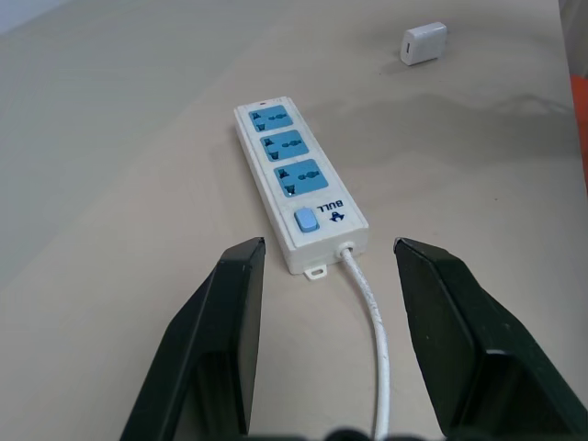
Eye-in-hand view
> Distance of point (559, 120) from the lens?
About 33.8 cm.
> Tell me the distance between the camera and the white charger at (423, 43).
Somewhere near 39.1 cm.
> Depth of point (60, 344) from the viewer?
Approximately 20.8 cm.
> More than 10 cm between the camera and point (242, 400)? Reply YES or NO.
NO
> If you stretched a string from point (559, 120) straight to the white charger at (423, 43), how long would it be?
Best guess: 15.8 cm.
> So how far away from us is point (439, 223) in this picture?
Close to 26.2 cm.
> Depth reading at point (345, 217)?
The depth is 23.1 cm.
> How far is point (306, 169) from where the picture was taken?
The depth is 25.6 cm.
